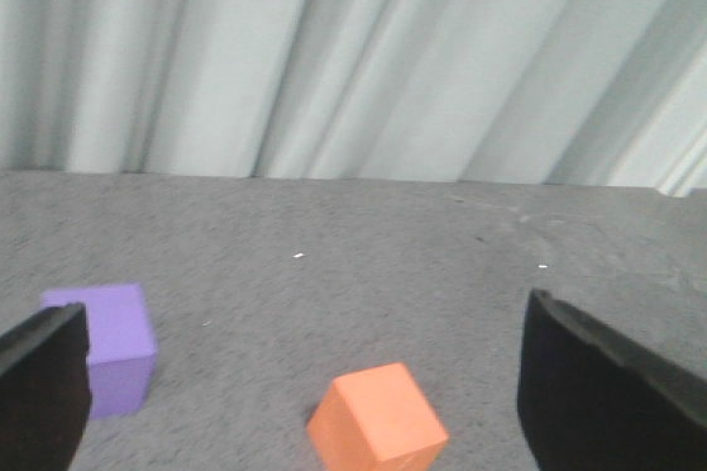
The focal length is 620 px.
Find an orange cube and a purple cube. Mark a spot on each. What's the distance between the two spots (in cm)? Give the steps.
Orange cube: at (376, 432), depth: about 39.2 cm
Purple cube: at (120, 360), depth: about 38.0 cm
Gap across the image: about 16.5 cm
Depth gap = 39.2 - 38.0 = 1.2 cm
Total distance = sqrt(gap across the image^2 + depth gap^2) = sqrt(16.5^2 + 1.2^2) = 16.5 cm
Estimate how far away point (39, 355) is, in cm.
8.3
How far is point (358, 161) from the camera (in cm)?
75.9
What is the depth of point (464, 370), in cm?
55.2
